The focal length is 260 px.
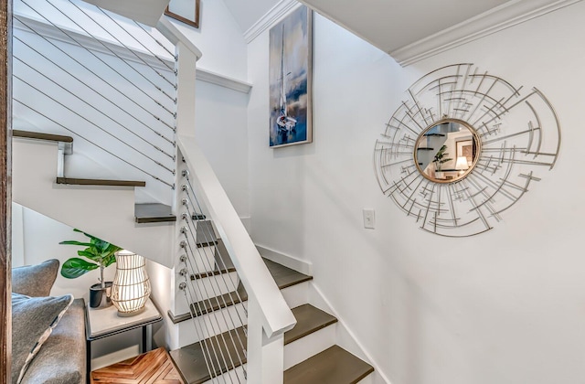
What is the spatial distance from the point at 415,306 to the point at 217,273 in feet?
3.59

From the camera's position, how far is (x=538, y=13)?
3.34ft

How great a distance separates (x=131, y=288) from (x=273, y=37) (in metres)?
2.19

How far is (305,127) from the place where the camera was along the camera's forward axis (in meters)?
1.96

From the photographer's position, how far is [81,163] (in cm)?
184

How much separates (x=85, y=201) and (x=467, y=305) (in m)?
1.84

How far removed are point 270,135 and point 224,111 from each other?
1.80 feet

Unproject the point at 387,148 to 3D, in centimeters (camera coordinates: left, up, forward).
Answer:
(-54, 25, 150)

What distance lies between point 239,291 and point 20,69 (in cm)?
197

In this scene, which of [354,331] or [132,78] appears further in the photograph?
[132,78]

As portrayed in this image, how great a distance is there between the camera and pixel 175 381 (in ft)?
4.14

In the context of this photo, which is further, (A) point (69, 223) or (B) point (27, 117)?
(B) point (27, 117)

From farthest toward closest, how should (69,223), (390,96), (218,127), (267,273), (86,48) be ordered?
(218,127), (86,48), (390,96), (69,223), (267,273)

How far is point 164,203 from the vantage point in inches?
83.9

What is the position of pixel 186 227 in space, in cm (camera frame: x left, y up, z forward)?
(57, -19, 141)

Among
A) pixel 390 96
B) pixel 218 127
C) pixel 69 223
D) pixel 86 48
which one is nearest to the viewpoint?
pixel 69 223

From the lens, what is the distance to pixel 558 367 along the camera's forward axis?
1.01m

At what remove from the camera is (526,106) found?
1.06 meters

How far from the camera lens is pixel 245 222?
2594 mm

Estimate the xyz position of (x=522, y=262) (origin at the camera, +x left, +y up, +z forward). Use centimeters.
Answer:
(-95, -29, 109)

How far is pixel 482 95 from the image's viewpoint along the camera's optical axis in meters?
1.17

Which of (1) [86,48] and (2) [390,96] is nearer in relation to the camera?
(2) [390,96]

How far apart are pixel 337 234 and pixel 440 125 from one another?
0.89 m
